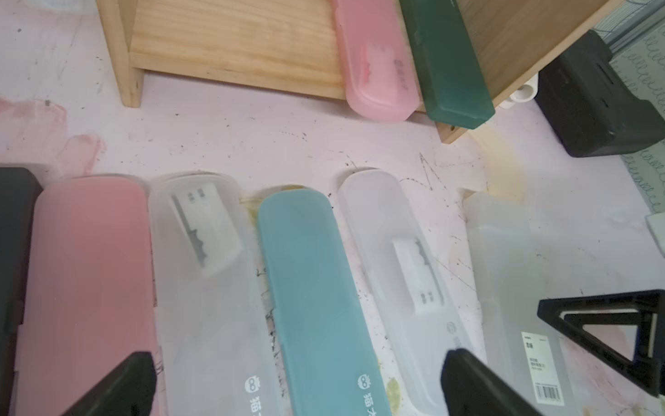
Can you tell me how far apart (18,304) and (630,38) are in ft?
3.273

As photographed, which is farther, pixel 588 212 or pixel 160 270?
pixel 588 212

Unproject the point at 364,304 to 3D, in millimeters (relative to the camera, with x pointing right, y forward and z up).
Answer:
(29, 307, -87)

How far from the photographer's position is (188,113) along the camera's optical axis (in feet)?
0.980

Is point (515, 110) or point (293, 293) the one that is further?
point (515, 110)

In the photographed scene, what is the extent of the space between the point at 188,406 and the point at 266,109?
10.63 inches

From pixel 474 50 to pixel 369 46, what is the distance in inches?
6.09

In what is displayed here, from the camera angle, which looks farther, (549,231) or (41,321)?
(549,231)

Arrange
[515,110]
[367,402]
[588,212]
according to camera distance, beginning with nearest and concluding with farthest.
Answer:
[367,402] → [588,212] → [515,110]

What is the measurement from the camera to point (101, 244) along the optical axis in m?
0.212

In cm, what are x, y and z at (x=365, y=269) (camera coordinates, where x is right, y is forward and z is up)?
(3.1, 31.7, -5.7)

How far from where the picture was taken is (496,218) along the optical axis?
1.371 ft

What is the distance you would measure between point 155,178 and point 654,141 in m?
0.769

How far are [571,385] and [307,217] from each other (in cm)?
32.9

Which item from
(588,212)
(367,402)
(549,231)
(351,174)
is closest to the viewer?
(367,402)

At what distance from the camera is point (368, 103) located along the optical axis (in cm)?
29.0

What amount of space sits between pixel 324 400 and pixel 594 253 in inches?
17.18

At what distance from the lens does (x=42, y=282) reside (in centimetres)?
18.8

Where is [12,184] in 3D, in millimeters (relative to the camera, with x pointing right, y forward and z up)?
(-227, 193, 16)

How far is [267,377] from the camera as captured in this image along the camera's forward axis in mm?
235

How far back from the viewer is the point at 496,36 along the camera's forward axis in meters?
0.363

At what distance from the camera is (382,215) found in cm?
33.5

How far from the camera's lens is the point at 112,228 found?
21.8 centimetres
